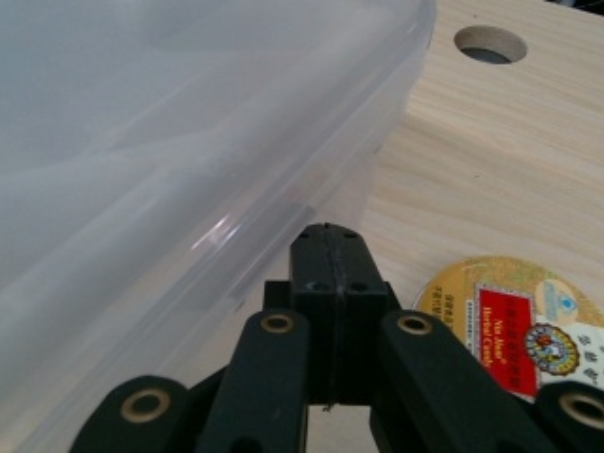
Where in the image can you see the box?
[99,161]

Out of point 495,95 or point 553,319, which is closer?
point 553,319

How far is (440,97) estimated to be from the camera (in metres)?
0.262

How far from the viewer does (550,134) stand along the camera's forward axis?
243mm

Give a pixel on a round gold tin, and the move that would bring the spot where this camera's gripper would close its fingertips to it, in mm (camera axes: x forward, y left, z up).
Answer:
[521,327], offset (37, -75, -29)

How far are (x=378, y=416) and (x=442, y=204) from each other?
15.5 centimetres

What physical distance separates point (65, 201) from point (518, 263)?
0.210 meters

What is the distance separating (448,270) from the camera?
0.533 feet

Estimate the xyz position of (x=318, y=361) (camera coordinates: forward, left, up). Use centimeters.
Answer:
(7.9, -0.3, -2.6)

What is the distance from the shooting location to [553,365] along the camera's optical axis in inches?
5.60

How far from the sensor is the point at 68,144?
0.728 feet

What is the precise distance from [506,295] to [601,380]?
0.124 feet

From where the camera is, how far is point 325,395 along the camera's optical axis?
0.264 ft

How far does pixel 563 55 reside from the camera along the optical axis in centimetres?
29.0

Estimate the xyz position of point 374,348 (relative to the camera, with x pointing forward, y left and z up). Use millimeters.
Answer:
(79, -14, -23)

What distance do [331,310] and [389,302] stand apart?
1.1 centimetres

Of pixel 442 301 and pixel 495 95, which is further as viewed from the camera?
pixel 495 95

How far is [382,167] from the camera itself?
0.744ft

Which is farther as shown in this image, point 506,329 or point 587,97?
point 587,97
